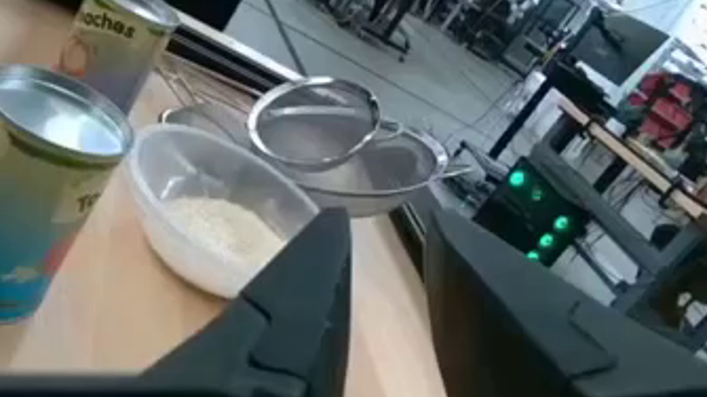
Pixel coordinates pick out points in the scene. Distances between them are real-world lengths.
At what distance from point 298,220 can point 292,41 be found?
12.225ft

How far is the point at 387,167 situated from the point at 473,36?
16.189 feet

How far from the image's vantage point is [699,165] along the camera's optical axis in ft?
10.96

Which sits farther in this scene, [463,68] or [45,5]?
[463,68]

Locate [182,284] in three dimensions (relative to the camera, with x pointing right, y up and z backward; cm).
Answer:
(-10.3, -5.1, -41.3)

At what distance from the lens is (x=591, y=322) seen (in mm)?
73

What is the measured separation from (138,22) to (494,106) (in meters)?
4.62

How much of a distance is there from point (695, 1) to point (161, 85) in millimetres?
4795

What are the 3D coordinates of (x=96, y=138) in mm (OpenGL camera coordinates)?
(-106, 25, -273)

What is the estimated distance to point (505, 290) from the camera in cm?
8.0

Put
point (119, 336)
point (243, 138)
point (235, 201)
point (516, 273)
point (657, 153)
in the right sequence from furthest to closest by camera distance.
1. point (657, 153)
2. point (243, 138)
3. point (235, 201)
4. point (119, 336)
5. point (516, 273)

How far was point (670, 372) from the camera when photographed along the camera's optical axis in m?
0.06

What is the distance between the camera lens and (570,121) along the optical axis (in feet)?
11.88

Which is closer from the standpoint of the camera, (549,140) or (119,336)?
(119,336)

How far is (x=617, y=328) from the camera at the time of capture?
72 mm

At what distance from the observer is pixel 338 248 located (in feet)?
0.31

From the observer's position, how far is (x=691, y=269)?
3.33 metres
